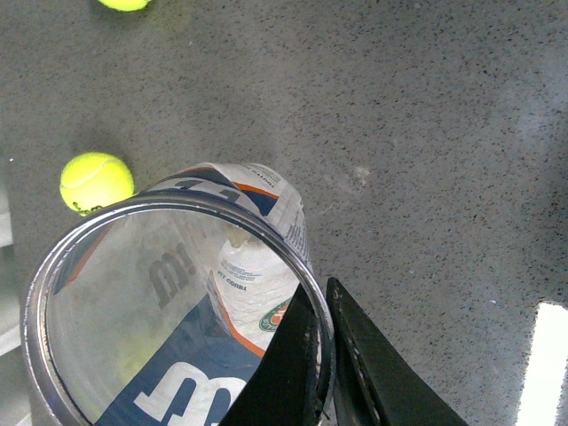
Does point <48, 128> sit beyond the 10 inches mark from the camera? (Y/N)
Y
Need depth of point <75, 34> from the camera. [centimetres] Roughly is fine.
37 centimetres
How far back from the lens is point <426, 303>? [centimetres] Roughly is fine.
32 centimetres
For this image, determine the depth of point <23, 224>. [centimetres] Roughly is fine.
44 centimetres
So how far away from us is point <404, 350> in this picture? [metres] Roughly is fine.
0.34 metres
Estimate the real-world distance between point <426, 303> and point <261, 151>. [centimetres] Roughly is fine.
21 centimetres
